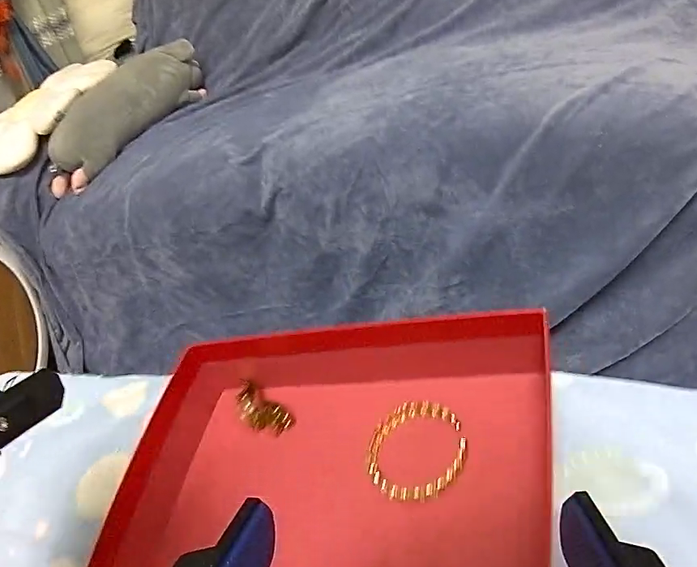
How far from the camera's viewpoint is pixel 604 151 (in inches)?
21.34

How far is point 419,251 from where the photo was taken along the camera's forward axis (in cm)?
70.5

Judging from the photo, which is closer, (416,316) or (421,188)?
(421,188)

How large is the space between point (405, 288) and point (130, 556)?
22.13 inches

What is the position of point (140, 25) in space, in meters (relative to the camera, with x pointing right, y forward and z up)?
(-0.672, 1.337, 0.835)

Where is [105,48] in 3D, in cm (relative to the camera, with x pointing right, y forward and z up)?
(-84.7, 144.2, 83.5)

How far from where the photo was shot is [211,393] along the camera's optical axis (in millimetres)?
344

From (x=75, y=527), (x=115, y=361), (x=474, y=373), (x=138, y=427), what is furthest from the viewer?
(x=115, y=361)

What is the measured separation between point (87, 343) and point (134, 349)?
181 millimetres

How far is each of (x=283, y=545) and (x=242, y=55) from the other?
1177 mm

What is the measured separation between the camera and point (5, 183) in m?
1.02

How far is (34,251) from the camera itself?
107.0 centimetres

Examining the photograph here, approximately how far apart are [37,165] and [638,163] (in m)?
1.26

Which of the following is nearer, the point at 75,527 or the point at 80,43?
the point at 75,527

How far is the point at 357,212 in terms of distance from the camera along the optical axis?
71.6 centimetres

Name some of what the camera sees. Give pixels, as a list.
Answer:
- bunched gold chain (266,410)
- gold beaded bracelet (417,450)

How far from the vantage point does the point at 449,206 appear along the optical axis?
25.92 inches

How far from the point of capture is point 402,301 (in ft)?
2.47
